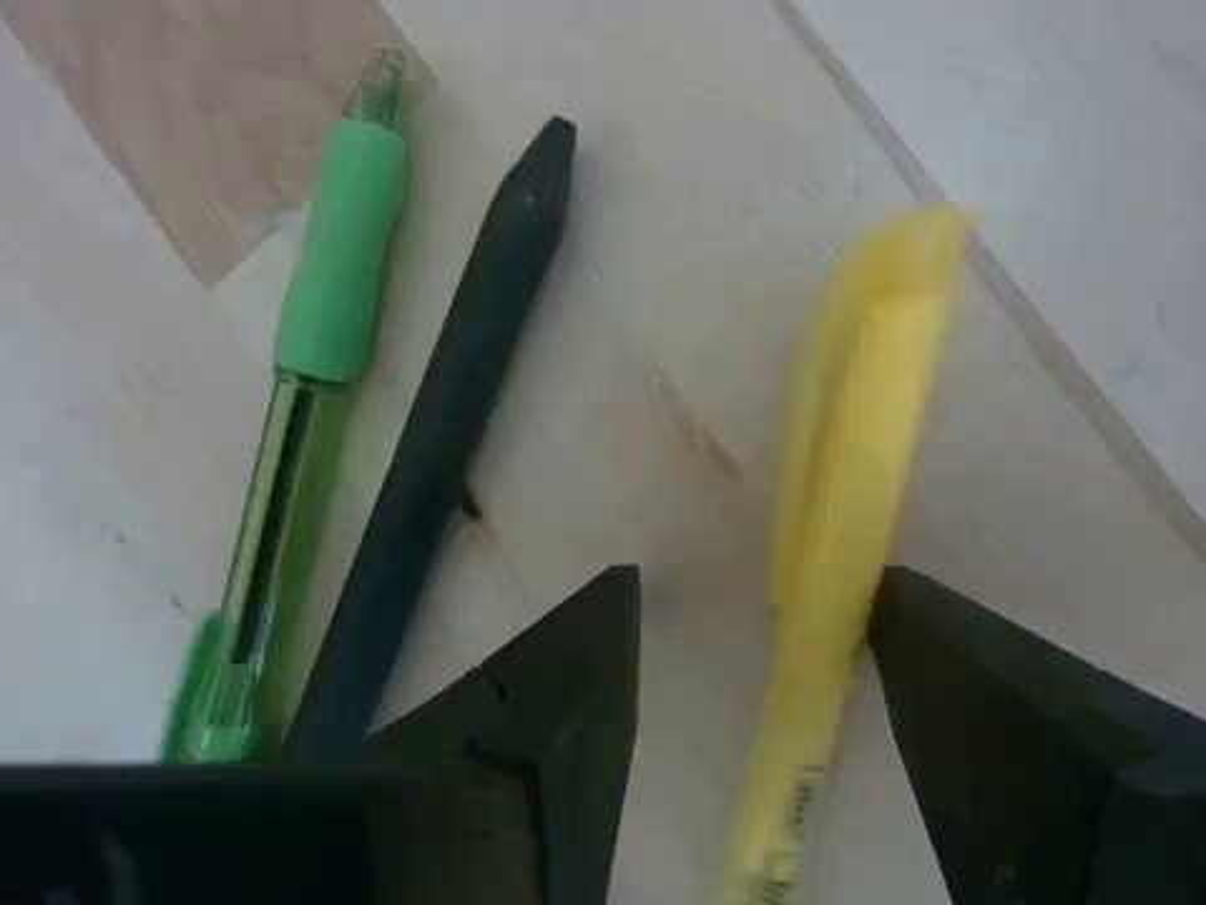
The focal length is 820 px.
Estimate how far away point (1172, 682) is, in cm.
10.5
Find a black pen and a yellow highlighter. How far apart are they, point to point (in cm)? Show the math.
Black pen: at (518, 237), depth ≈ 10.4 cm
Yellow highlighter: at (865, 373), depth ≈ 10.2 cm
Offset in the image plane ≈ 4.7 cm
Depth offset = 10.4 − 10.2 = 0.2 cm
Total distance = √(offset in the image plane² + depth offset²) = √(4.7² + 0.2²) = 4.7 cm
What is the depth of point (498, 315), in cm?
10.6
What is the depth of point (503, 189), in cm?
10.5
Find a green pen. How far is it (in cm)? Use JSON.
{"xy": [335, 292], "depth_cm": 10.6}
